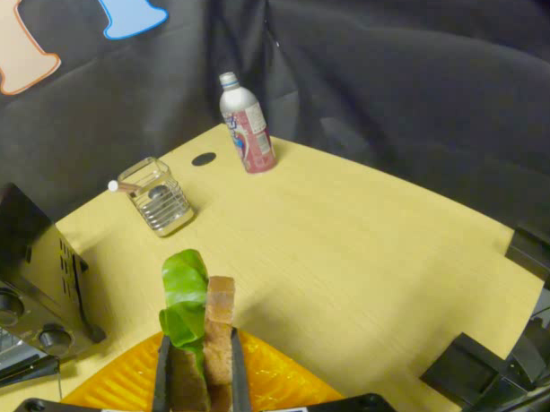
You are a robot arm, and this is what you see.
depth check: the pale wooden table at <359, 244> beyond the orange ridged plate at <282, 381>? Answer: yes
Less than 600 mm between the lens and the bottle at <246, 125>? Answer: yes
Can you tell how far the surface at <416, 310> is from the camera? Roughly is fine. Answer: Around 246 mm.
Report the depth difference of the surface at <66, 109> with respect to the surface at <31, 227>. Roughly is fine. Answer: 228 mm more distance.
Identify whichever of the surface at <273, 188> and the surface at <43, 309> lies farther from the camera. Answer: The surface at <273, 188> is more distant.
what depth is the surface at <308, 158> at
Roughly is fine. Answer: About 503 mm.
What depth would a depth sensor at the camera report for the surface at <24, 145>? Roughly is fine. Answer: Maybe 471 mm.
